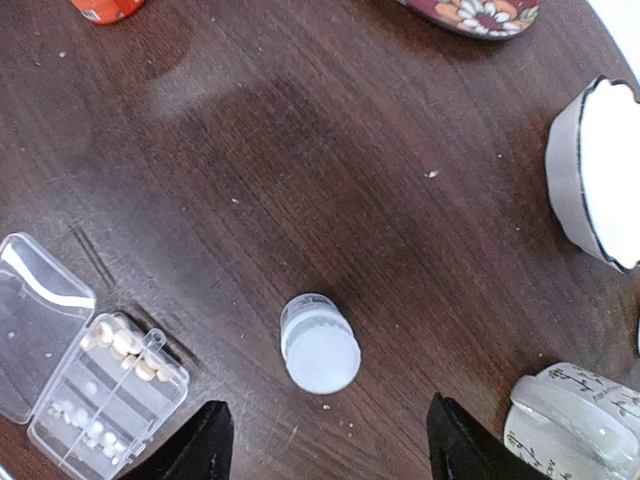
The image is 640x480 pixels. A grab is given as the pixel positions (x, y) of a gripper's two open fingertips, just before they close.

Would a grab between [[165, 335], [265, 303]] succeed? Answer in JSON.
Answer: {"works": false, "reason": "finger_hits_object"}

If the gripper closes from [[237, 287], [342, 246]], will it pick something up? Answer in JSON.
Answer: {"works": false, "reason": "misses"}

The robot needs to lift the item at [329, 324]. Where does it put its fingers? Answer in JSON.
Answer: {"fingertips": [[263, 353], [365, 316]]}

